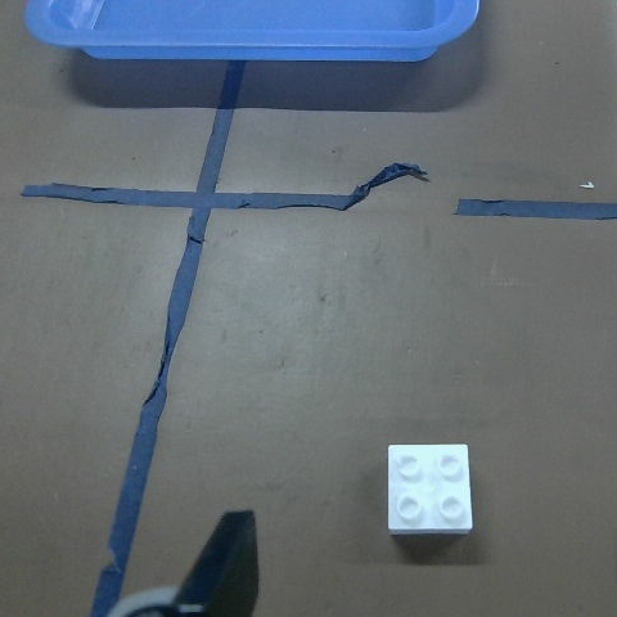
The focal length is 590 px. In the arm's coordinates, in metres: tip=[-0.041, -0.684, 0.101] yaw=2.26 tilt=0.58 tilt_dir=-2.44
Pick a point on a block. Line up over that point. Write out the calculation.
Block: at (429, 478)
Spot straight below the gripper: (425, 557)
Offset right in the picture ~ 0.002 m
Offset up in the picture ~ 0.027 m
Picture right, in the arm's axes = (cos(yaw), sin(yaw)) = (cos(2.26), sin(2.26)) = (-0.636, 0.772)
Picture up, in the arm's axes = (-sin(yaw), cos(yaw)) = (-0.772, -0.636)
Move = offset right * picture right + offset up * picture up = 0.002 * (-0.636, 0.772) + 0.027 * (-0.772, -0.636) = (-0.022, -0.016) m
Target = tip + move = (-0.041, -0.684) + (-0.022, -0.016) = (-0.063, -0.700) m
Distance to move = sqrt((-0.022)**2 + (-0.016)**2) = 0.027 m
Lined up already (within 0.02 m)? 0.027 >= 0.02, so no
